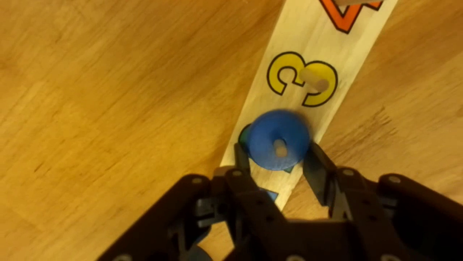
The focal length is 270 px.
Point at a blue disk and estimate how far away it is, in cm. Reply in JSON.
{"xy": [278, 131], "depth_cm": 16.2}
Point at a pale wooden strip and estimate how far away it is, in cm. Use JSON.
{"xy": [307, 43], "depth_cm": 15.6}
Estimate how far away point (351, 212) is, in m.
0.09
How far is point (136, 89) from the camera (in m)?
0.17
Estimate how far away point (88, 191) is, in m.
0.20
